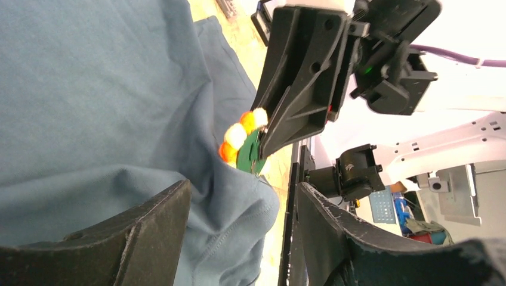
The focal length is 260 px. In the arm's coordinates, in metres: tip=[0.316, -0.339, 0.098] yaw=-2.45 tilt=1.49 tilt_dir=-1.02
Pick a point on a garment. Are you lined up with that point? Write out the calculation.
Garment: pixel (127, 89)
Going straight down, the gripper lands at: (145, 210)
Error right in the image: about -0.044 m
Error up in the image: about 0.082 m
Image right, in the arm's axes = (cos(yaw), sin(yaw)) = (cos(-2.45), sin(-2.45)) = (-0.770, -0.638)
Image up, in the arm's axes = (-sin(yaw), cos(yaw)) = (0.638, -0.770)
Move = error right * image right + error up * image up = -0.044 * (-0.770, -0.638) + 0.082 * (0.638, -0.770) = (0.086, -0.035) m
New position = tip + move = (0.316, -0.339) + (0.086, -0.035) = (0.402, -0.374) m
Distance to move = sqrt(0.086^2 + (-0.035)^2) = 0.093 m
Lined up (within 0.02 m)? 0.093 >= 0.02, so no
